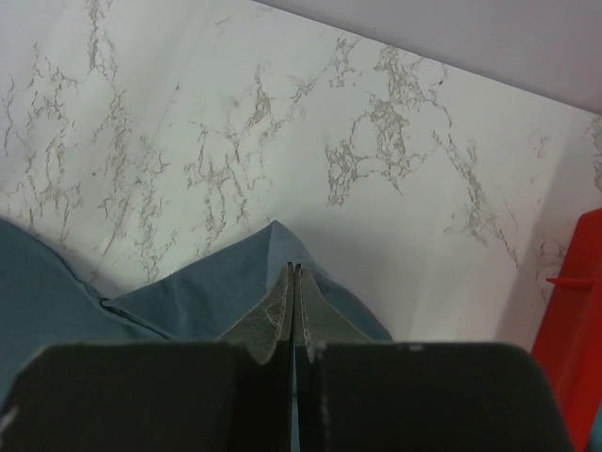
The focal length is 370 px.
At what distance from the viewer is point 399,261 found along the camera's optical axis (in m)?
0.27

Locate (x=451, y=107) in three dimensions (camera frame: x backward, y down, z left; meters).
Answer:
(-0.283, -0.092, -0.118)

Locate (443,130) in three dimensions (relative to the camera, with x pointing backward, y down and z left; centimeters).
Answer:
(-28.1, -7.4, -11.1)

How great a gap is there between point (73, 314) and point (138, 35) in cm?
23.0

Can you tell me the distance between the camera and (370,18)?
282mm

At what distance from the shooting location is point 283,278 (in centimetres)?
13.1

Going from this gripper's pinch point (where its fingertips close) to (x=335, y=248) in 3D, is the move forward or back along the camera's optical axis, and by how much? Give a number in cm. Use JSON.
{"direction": "forward", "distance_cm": 12.5}

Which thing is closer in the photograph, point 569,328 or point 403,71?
point 569,328

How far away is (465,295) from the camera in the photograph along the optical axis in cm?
26.5

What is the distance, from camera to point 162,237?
11.06 inches

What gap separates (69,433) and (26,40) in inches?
15.35

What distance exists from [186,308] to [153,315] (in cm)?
2.5

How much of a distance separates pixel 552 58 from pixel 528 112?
0.125 ft

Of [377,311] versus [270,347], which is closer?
[270,347]

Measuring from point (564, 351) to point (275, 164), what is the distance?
22.6cm

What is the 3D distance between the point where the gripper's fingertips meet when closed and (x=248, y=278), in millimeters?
135

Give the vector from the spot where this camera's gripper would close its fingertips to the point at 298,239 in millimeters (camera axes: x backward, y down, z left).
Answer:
(-124, -11, -1)

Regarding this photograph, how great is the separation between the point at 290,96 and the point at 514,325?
23.9 cm

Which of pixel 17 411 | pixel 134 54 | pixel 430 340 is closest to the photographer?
pixel 17 411

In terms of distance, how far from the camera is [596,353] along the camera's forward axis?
18.5cm

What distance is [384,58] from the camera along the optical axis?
291 millimetres

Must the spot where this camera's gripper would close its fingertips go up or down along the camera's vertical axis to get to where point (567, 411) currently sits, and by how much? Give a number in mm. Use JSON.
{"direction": "down", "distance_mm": 72}

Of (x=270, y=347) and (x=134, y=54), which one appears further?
(x=134, y=54)

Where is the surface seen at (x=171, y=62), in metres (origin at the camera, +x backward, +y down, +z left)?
(-0.299, -0.134, 0.105)

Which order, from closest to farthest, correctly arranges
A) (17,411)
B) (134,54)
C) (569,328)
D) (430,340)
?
(17,411) < (569,328) < (430,340) < (134,54)

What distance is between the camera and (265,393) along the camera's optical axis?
1.88 inches

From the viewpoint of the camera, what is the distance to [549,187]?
272 millimetres
